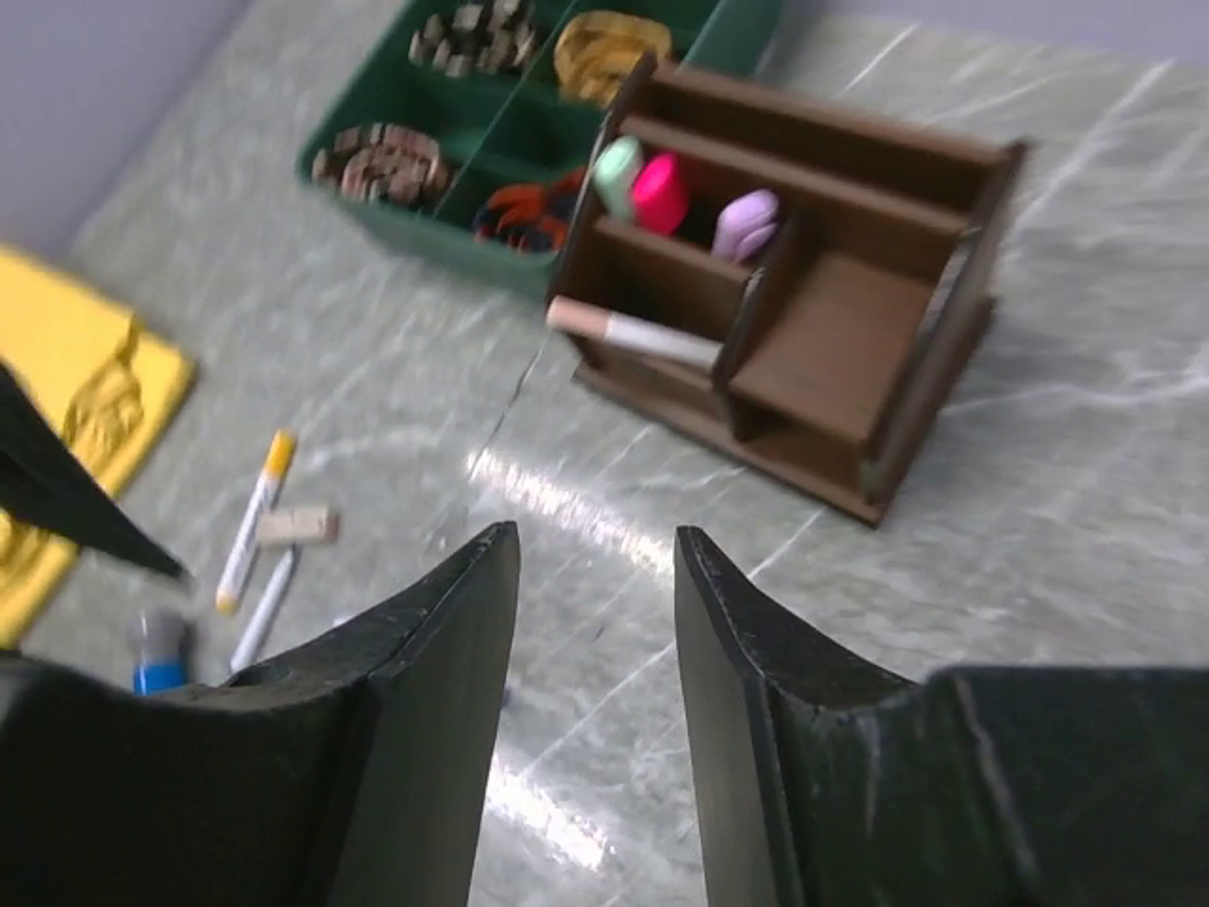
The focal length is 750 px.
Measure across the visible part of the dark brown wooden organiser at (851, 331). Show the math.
Actual span ≈ 21.9 cm
Opposite edges: (577, 214), (976, 342)
Span in the image = sqrt((976 - 577)^2 + (342 - 214)^2) = 419 px
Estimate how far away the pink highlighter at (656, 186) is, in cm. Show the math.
Actual span ≈ 3.6 cm
Opposite edges: (651, 161), (667, 233)
Span in the image = sqrt((667 - 651)^2 + (233 - 161)^2) = 74 px
Distance = focal length * actual span / span in the image = 750 * 3.6 / 74 = 36.5 cm
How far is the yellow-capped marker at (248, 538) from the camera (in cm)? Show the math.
Actual span ≈ 12.5 cm
Opposite edges: (222, 612), (286, 434)
Span in the image = sqrt((286 - 222)^2 + (612 - 434)^2) = 189 px
Distance = focal length * actual span / span in the image = 750 * 12.5 / 189 = 49.6 cm
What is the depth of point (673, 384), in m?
0.404
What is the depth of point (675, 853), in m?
0.362
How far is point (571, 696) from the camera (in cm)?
40.4
